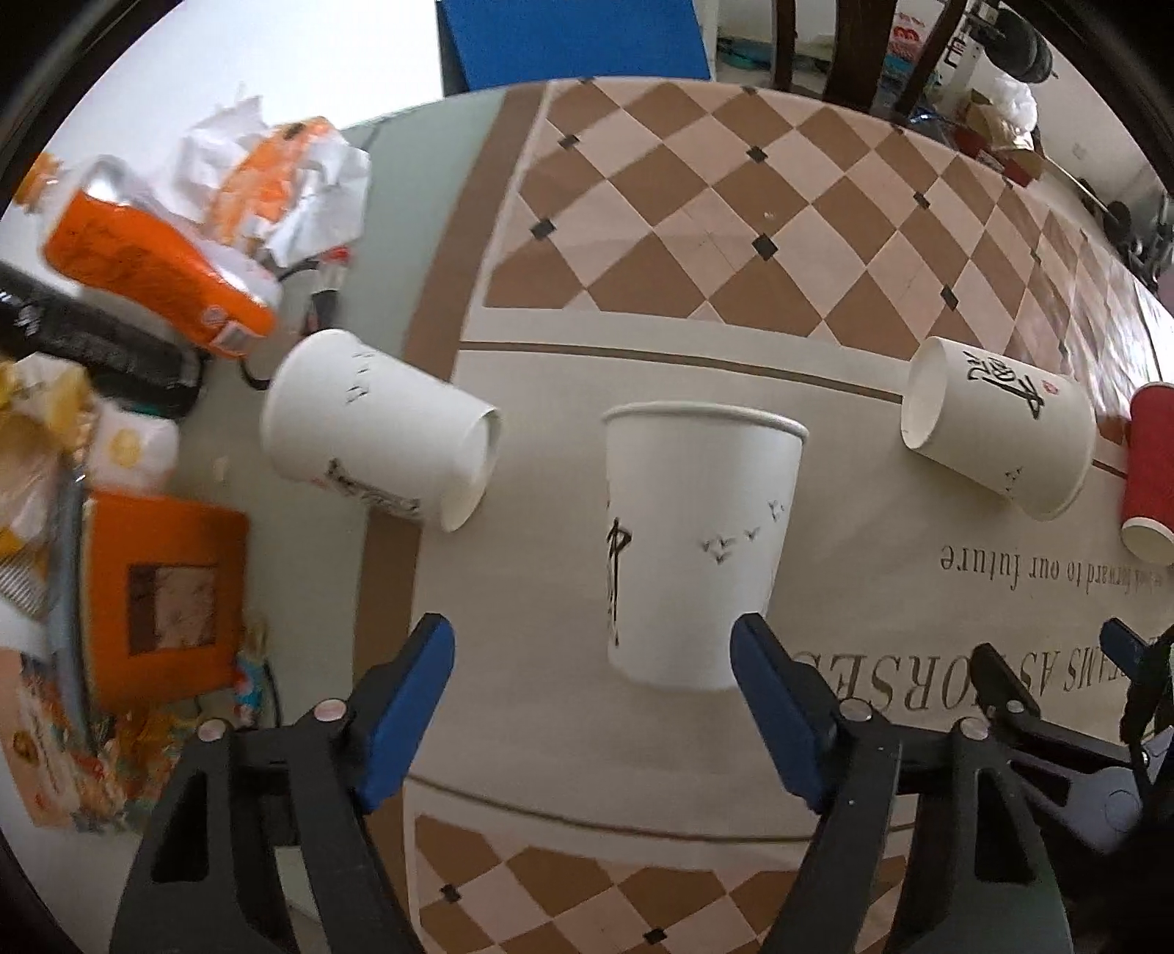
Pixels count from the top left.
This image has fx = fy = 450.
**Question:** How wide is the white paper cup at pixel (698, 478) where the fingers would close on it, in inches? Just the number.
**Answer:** 2.3

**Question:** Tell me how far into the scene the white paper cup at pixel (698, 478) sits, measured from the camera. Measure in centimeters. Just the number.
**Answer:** 13.0

